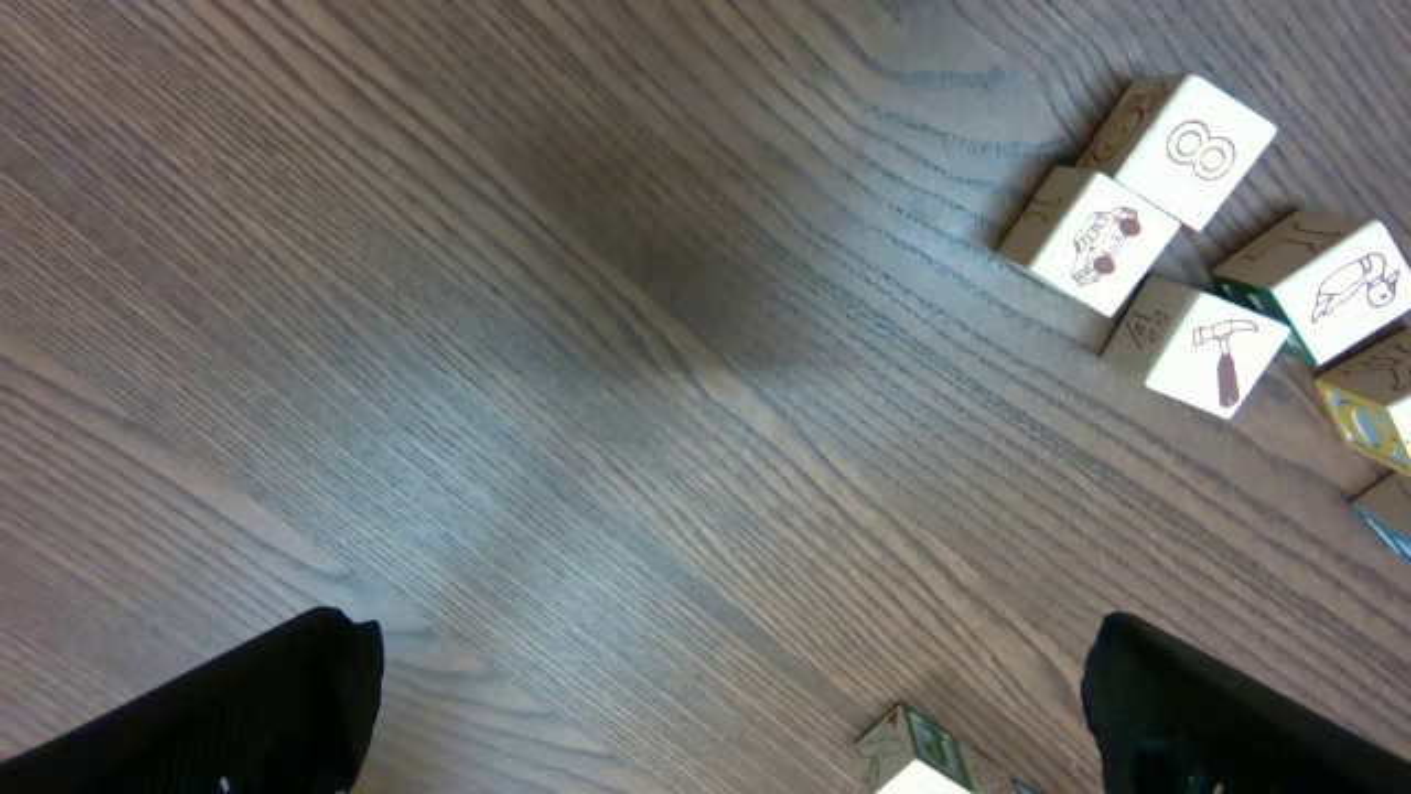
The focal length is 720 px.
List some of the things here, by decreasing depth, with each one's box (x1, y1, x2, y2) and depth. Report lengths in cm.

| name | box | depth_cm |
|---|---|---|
| wooden toy block | [1102, 278, 1288, 419] | 20.5 |
| wooden toy block | [1213, 212, 1411, 366] | 19.6 |
| wooden toy block | [999, 168, 1180, 315] | 19.5 |
| wooden toy block | [1078, 75, 1277, 229] | 18.6 |

